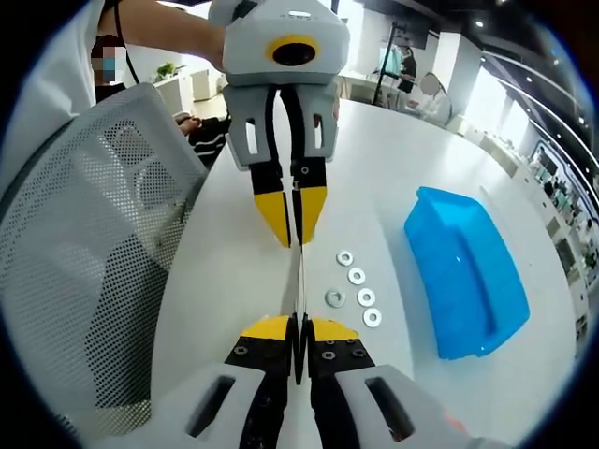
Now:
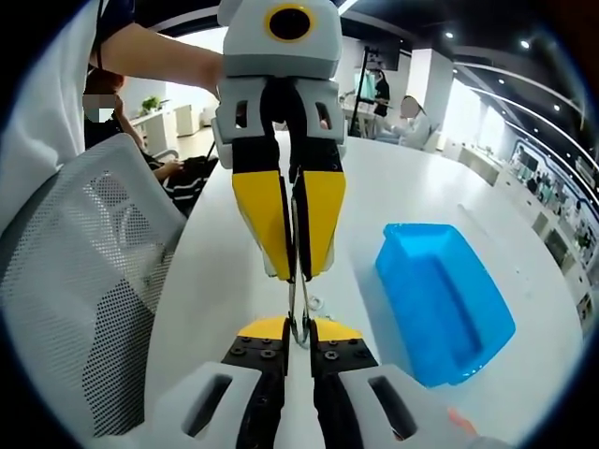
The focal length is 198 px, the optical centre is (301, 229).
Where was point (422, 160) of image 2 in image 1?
[444, 138]
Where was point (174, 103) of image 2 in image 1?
[190, 68]
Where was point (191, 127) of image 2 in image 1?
[208, 92]
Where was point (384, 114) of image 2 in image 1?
[408, 91]
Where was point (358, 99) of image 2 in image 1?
[383, 72]
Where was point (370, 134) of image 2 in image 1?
[392, 108]
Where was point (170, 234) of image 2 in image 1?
[192, 184]
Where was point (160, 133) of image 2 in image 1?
[176, 97]
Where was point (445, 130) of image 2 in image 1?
[468, 116]
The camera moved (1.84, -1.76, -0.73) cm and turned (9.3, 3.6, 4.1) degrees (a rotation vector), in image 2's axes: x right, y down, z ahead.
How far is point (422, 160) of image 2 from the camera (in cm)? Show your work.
In image 1: (444, 138)
Lens distortion: too large to triangulate
Depth by eye ≈ 61.7 cm
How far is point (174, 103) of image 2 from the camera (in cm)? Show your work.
In image 1: (190, 68)
Lens distortion: too large to triangulate
Depth by eye ≈ 280.5 cm
